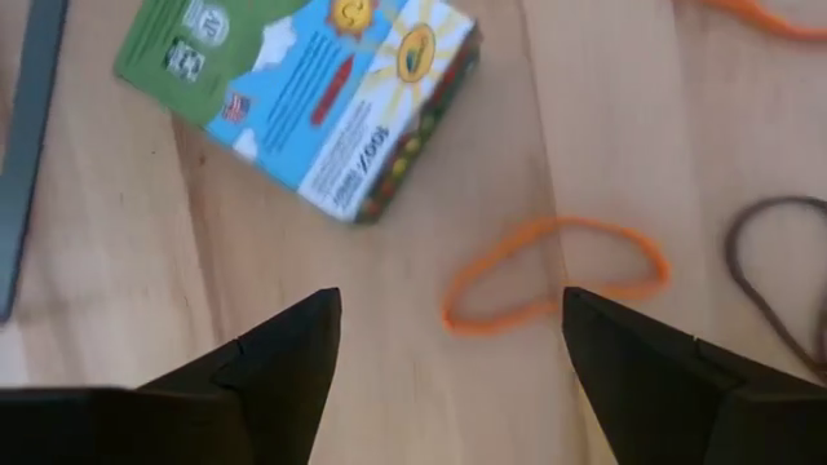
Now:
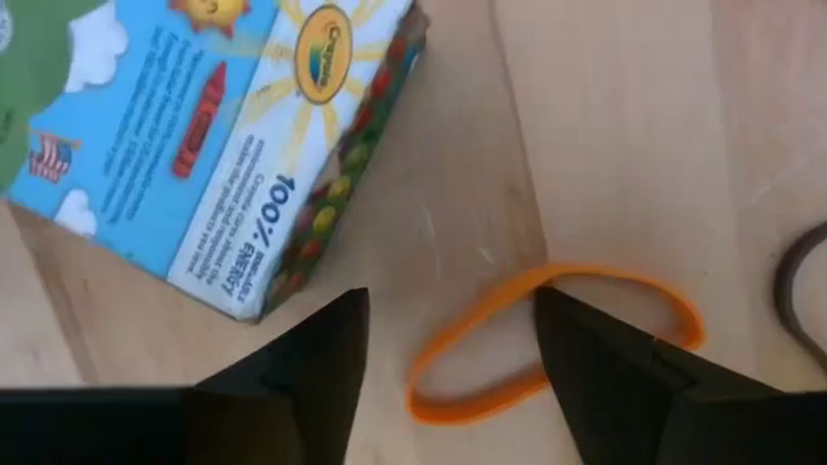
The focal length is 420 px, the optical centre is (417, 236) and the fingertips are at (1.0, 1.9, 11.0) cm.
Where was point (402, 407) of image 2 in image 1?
[438, 320]
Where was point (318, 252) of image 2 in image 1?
[392, 191]
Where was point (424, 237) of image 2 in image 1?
[466, 189]
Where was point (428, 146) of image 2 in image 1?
[475, 125]
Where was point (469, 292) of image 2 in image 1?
[495, 234]
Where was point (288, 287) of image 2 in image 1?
[371, 211]
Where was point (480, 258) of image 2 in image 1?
[505, 208]
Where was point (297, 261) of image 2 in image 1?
[379, 193]
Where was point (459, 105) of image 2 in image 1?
[498, 101]
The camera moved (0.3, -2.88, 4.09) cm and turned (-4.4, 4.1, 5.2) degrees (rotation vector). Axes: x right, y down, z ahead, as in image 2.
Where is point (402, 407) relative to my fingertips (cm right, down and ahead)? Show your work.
Same point in image 1: (438, 320)
Lens distortion: small
Without the rotation = (438, 320) rotated by (4.4, -4.1, -5.2) degrees = (414, 286)
Shift in y = 286 - 407 = -121 px
Pixels from centre = 286 - 236 = 50 px
Depth = (focal length × move down - pixels from centre × move ahead) / shift = (420 × (-2.88) - 50 × 4.09) / (-121) = (-1209.6 - 204.5) / (-121) = -1414.1 / (-121) = 11.7 cm
Right of the camera = (x - centre x) × depth / focal length = (402 - 417) × 11.7 / 420 = -0.4 cm
Down from the camera = (y - centre y) × depth / focal length = (407 - 236) × 11.7 / 420 = 4.8 cm
Offset = (right, down, depth) - fingertips = (-0.4, 4.8, 11.7) - (1.0, 1.9, 11.0) = (-1.4, 2.9, 0.7) cm
Between the fingers? no
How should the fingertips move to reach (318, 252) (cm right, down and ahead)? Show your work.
Same point in image 1: (392, 191)
Lens distortion: small
Without the rotation = (392, 191) rotated by (4.4, -4.1, -5.2) degrees = (356, 162)
Shift in y = 162 - 252 = -90 px
Pixels from centre = 162 - 236 = -74 px
Depth = (focal length × move down - pixels from centre × move ahead) / shift = (420 × (-2.88) - (-74) × 4.09) / (-90) = (-1209.6 - (-302.66)) / (-90) = -906.94 / (-90) = 10.1 cm
Right of the camera = (x - centre x) × depth / focal length = (318 - 417) × 10.1 / 420 = -2.4 cm
Down from the camera = (y - centre y) × depth / focal length = (252 - 236) × 10.1 / 420 = 0.4 cm
Offset = (right, down, depth) - fingertips = (-2.4, 0.4, 10.1) - (1.0, 1.9, 11.0) = (-3.4, -1.5, -0.9) cm
Between the fingers? maybe
